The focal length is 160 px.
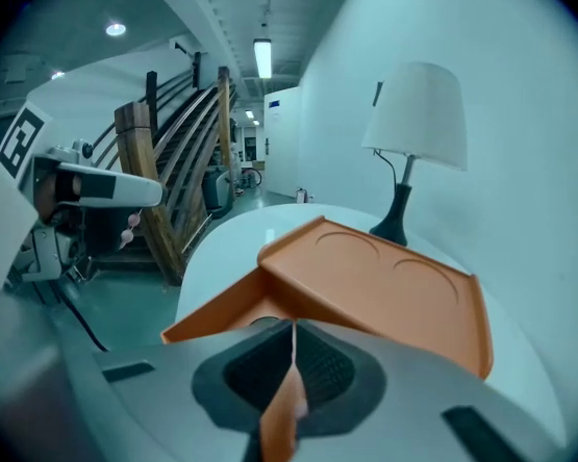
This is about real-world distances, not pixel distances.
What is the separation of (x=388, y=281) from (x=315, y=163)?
1632 millimetres

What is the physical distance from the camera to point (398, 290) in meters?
0.129

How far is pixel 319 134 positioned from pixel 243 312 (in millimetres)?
1659

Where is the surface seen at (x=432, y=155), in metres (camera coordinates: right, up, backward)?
(0.204, 0.112, -0.165)

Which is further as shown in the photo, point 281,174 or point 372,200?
point 281,174

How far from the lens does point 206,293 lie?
0.209m

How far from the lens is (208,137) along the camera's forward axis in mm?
1879

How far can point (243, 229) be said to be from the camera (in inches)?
15.10

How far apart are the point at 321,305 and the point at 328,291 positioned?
1.5cm

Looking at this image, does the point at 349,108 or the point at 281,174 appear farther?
the point at 281,174

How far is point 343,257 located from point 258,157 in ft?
14.977

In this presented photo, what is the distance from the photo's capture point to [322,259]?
0.576 ft

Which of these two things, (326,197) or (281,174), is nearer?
(326,197)

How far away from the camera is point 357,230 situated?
223 millimetres

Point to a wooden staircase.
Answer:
[185,160]

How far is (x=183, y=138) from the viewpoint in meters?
1.174

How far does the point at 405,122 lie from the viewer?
0.179m

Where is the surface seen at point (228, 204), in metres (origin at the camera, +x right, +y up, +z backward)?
(-0.969, 0.430, -2.435)
